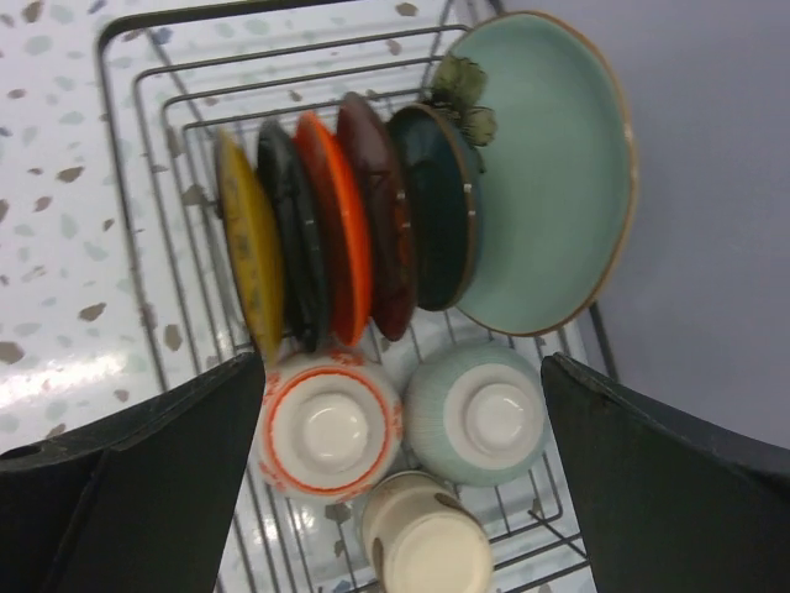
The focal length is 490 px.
**Question:** In the photo, is the rack seen at [199, 85] right or left of the small dark teal plate seen at [437, 159]?
**Answer:** Left.

**Question:** Where is the red-patterned white bowl seen at [330, 425] relative to the rack seen at [199, 85] in the image, left or right?
**Answer:** Right.

**Question:** To get the rack seen at [199, 85] to the red-patterned white bowl seen at [330, 425], which way does it have to go in the frame: down or up?
**Answer:** Down.

**Question:** In this photo, which way must the red-patterned white bowl seen at [330, 425] travel vertically to reach the small dark teal plate seen at [437, 159]: up or down?
**Answer:** Up.

